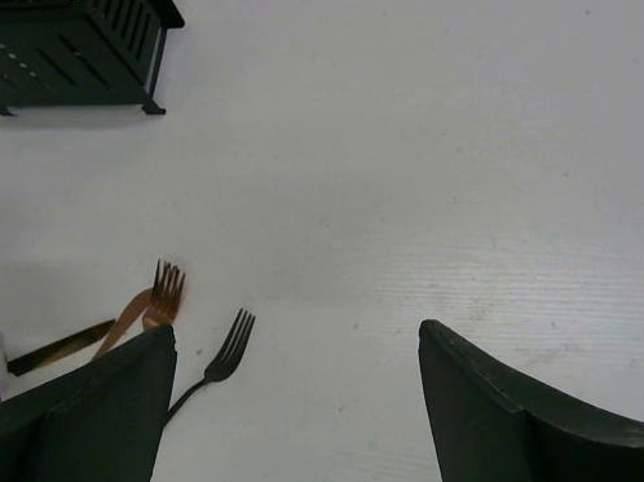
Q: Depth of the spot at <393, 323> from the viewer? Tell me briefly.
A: 15.4 in.
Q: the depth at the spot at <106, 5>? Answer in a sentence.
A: It's about 16.1 in away.
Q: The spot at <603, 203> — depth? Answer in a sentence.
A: The spot at <603, 203> sits about 15.5 in away.
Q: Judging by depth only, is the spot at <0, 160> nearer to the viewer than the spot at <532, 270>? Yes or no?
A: No.
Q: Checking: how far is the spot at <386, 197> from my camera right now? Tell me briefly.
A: About 16.7 in.
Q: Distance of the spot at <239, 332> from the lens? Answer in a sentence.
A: I'd say 16.1 in.
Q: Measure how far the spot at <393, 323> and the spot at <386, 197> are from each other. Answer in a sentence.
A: That's roughly 4.1 in.
